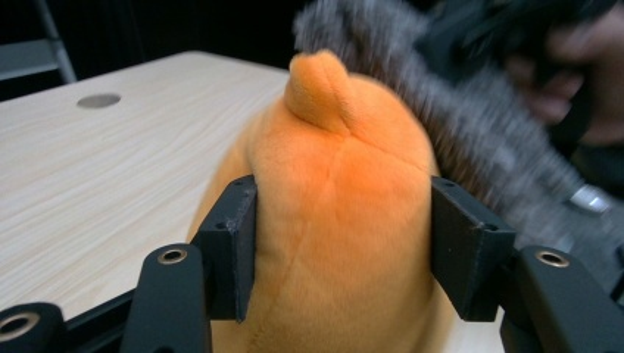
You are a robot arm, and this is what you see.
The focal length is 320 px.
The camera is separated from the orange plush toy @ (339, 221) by 3 in.
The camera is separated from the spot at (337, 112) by 3 in.
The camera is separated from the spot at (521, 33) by 5 in.
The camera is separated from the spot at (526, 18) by 5 in.
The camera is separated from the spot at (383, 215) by 3 in.
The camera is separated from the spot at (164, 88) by 18 in.
